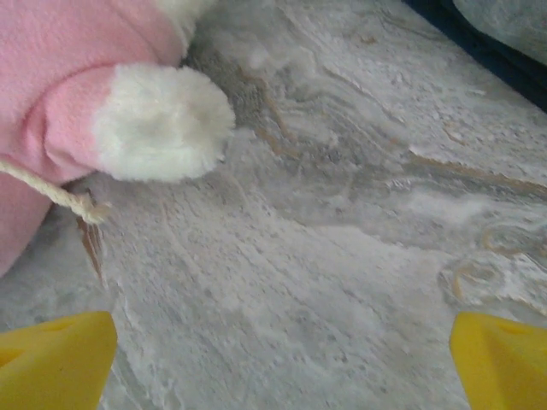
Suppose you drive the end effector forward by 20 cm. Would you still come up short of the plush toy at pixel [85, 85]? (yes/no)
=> No
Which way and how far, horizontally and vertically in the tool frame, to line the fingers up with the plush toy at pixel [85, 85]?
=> It's 77 mm left and 58 mm up in the gripper's frame.
